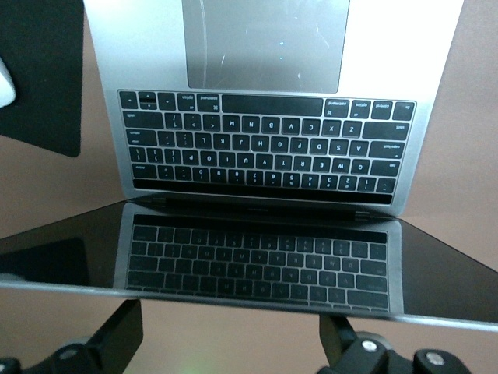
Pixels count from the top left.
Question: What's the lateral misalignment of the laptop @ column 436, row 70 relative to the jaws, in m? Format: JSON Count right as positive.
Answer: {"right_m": 0.164}

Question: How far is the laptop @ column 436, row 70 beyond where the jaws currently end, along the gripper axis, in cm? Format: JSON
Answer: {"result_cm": 10.0}

